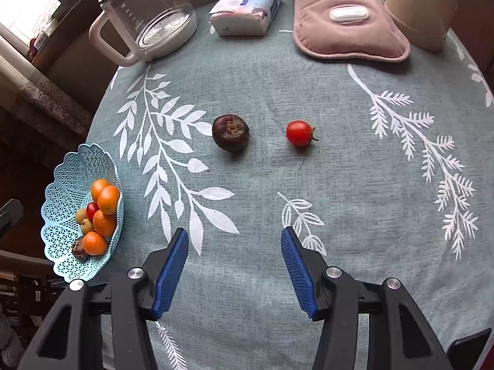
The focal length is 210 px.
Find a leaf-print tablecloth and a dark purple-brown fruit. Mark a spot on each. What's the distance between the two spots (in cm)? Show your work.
Leaf-print tablecloth: pixel (357, 191), depth: about 18.5 cm
Dark purple-brown fruit: pixel (231, 132), depth: about 22.6 cm
Difference across the image: about 14.0 cm
Depth difference = 22.6 - 18.5 = 4.1 cm
Total distance = sqrt(difference across the image^2 + depth difference^2) = sqrt(14.0^2 + 4.1^2) = 14.6 cm
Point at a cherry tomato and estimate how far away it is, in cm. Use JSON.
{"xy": [299, 133], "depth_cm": 20.2}
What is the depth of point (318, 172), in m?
0.205
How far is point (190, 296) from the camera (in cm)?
20.9
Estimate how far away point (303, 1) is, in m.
0.256
